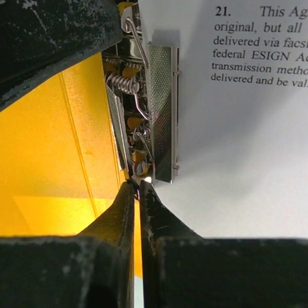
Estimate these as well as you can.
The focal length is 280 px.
**Question:** Is the spot at x=213, y=127 more distant from the camera than 200 mm? Answer in JSON.
**Answer:** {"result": false}

**Question:** i need the depth for the metal spring clip at x=161, y=107
Report lengths in millimeters. Answer in JSON.
**Answer:** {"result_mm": 110}

**Question:** Estimate the true distance between the spot at x=22, y=19 and the metal spring clip at x=161, y=107. Report lengths in millimeters. Answer in JSON.
**Answer:** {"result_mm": 59}

**Question:** For this image, determine the depth of the files at x=284, y=178. Report lengths in millimeters. Answer in JSON.
**Answer:** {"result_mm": 119}

**Question:** Looking at this photo, what's the depth of the spot at x=189, y=253, in millimeters? Answer in JSON.
**Answer:** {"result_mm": 33}

